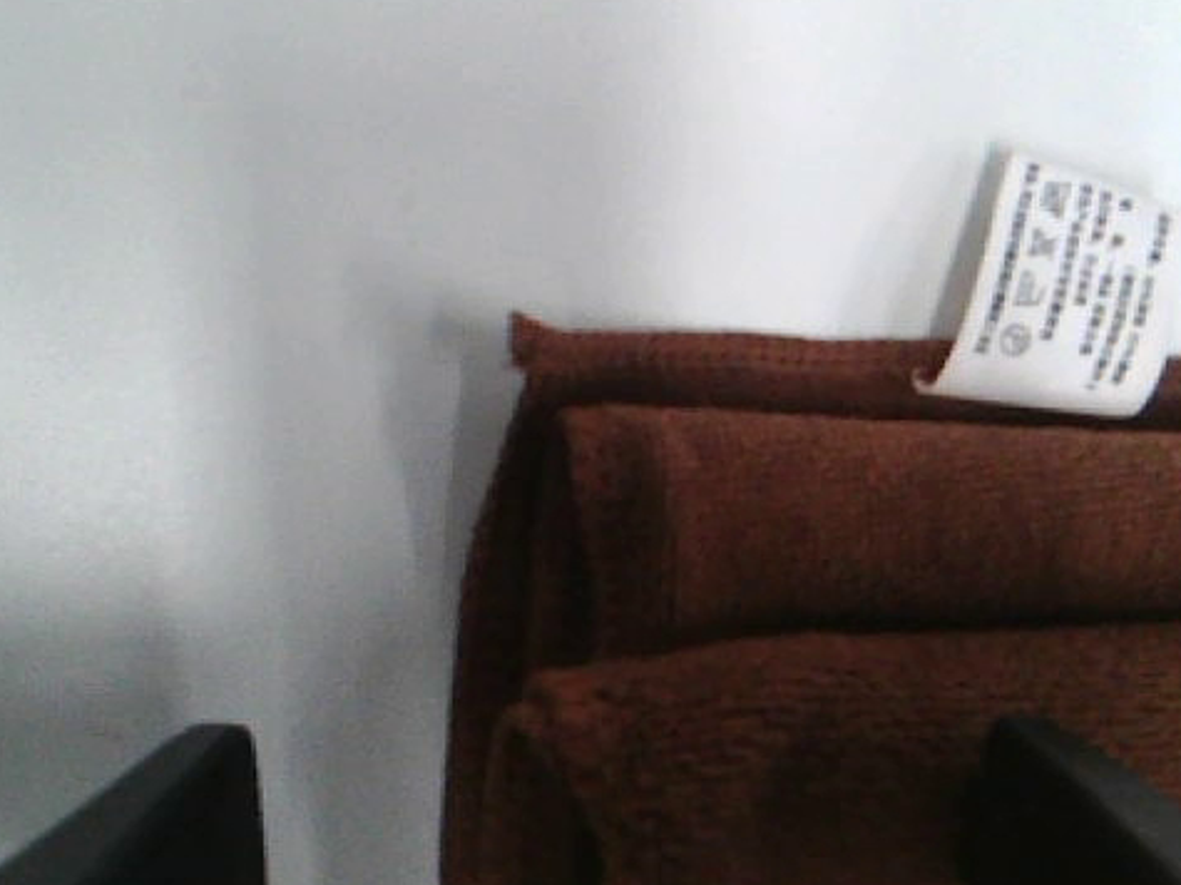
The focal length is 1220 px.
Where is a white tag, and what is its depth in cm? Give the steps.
Pixel: (1050, 282)
Opposite edges: (1028, 407), (1107, 181)
Apparent size = sqrt((1107 - 1028)^2 + (407 - 181)^2) = 239 px
Actual size: about 2.9 cm
Depth = focal length * actual size / apparent size = 1220 * 2.9 / 239 = 14.8 cm
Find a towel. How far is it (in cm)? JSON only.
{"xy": [923, 764], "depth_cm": 11.9}
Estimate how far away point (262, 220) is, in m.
0.134
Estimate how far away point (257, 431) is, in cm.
13.6
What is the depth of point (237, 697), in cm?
13.8
